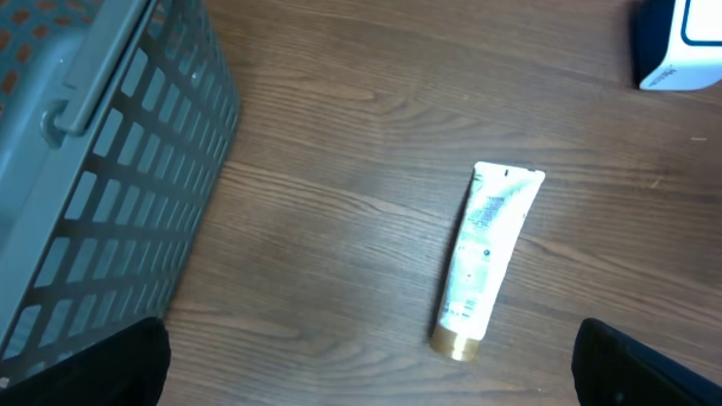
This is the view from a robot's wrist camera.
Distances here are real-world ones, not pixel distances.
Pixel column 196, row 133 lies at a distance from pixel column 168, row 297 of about 18.1 centimetres.
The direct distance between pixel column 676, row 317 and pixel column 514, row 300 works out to 18.6 centimetres.
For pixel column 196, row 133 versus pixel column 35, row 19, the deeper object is pixel column 35, row 19.
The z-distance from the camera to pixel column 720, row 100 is 46.4 centimetres.
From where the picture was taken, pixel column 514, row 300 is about 42.8 centimetres away.
